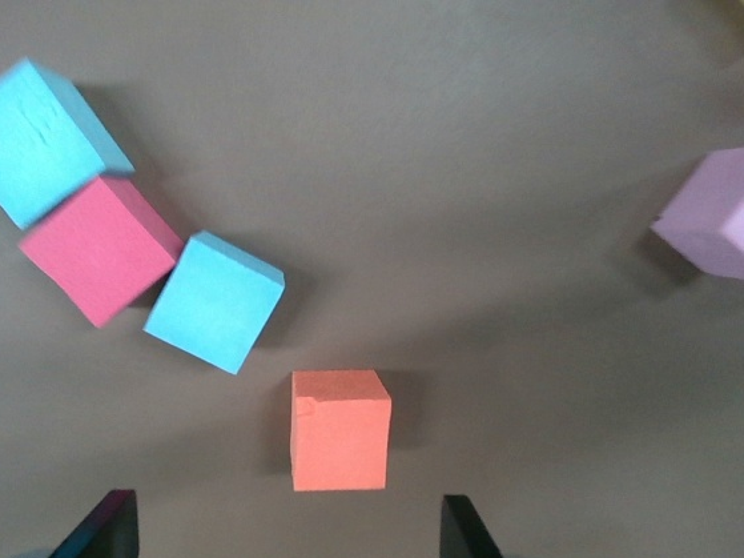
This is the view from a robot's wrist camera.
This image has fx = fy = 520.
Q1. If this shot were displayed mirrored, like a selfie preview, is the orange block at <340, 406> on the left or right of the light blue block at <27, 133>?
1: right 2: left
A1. 2: left

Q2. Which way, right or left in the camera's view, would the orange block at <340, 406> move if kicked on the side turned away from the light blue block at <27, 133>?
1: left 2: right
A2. 1: left

